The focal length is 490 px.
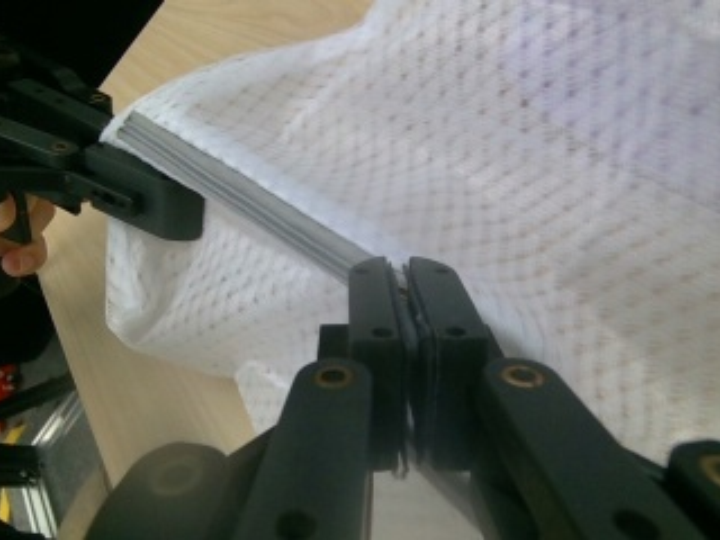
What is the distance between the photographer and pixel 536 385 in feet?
0.218

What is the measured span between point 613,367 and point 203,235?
12.7cm

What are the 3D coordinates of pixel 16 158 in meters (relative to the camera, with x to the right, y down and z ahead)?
(-0.092, -0.030, 0.129)

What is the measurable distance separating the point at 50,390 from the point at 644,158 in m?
1.513

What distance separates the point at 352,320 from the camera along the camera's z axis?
8.1 centimetres

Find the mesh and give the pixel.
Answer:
[610,169]

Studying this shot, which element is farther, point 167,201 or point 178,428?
point 178,428

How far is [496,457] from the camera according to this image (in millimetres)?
70

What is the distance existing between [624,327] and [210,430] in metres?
0.163

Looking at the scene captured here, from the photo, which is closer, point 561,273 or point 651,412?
point 651,412

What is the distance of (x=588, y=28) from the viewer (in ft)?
0.507

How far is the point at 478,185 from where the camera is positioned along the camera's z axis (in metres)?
0.172

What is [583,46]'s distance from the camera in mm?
156

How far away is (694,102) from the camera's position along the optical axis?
0.444ft

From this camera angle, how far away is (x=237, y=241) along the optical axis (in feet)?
0.498

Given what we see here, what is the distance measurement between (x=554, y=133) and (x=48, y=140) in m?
0.153

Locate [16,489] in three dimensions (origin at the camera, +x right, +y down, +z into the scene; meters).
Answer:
(-0.920, 0.589, 1.292)

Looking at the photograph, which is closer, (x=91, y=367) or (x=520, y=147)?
(x=520, y=147)
